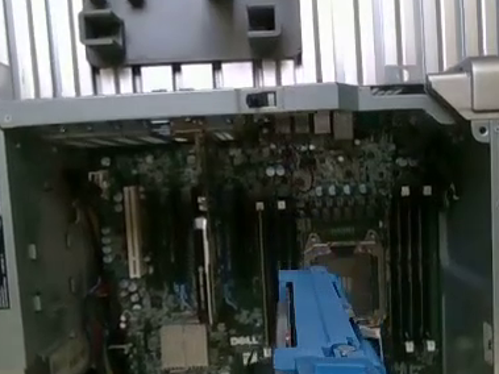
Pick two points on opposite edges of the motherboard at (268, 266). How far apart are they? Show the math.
Actual size ≈ 32.2 cm
Endpoints: (102, 278), (438, 255)
Size in the image = √((438 - 102)² + (278 - 255)²) = 337 px
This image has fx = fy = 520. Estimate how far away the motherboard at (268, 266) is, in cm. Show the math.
Distance = focal length × actual size / size in the image = 520 × 32.2 / 337 = 49.7 cm
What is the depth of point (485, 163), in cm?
35.4
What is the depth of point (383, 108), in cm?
35.1
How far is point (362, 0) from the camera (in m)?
0.496
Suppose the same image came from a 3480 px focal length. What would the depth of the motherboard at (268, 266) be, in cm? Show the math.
Distance = focal length × actual size / size in the image = 3480 × 32.2 / 337 = 332.5 cm
